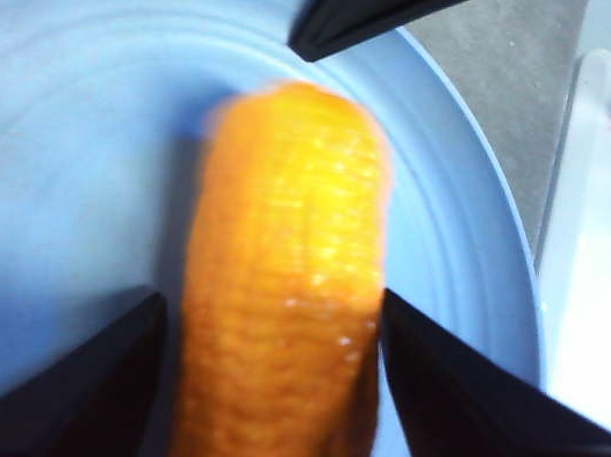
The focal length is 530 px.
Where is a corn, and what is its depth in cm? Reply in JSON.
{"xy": [284, 276], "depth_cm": 10.4}
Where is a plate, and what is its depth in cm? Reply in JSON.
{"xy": [72, 42], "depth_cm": 12.7}
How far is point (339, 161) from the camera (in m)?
0.12
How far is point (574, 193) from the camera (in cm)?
32.0
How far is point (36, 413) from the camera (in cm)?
7.5
